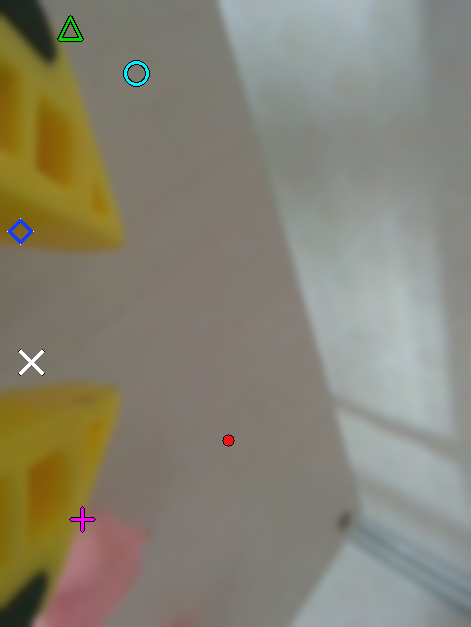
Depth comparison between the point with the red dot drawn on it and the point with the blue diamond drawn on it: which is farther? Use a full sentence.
Ranking the point with the red dot drawn on it and the point with the blue diamond drawn on it by depth, the farther comes out as the point with the red dot drawn on it.
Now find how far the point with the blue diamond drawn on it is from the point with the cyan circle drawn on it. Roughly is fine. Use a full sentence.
The distance of the point with the cyan circle drawn on it from the point with the blue diamond drawn on it is about 82 millimeters.
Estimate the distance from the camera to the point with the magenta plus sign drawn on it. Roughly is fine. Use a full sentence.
The estimated depth of the point with the magenta plus sign drawn on it from the camera is 145 millimeters.
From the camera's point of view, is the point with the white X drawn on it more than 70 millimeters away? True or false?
true
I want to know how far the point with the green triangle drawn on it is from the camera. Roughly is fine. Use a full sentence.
The point with the green triangle drawn on it lies at roughly 121 millimeters from the camera.
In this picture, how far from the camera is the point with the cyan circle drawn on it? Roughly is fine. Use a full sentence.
The point with the cyan circle drawn on it appears at a camera distance of 136 millimeters.
